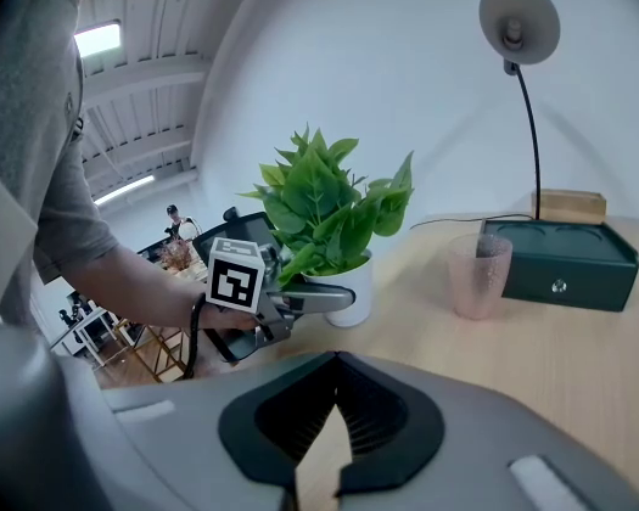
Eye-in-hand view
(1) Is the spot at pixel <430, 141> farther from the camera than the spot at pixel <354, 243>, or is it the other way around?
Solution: spot at pixel <430, 141>
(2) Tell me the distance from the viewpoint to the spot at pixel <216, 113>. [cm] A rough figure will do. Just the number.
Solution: 168
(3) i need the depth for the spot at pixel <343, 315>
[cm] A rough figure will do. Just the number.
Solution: 25
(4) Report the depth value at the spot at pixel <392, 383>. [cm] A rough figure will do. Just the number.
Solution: 6
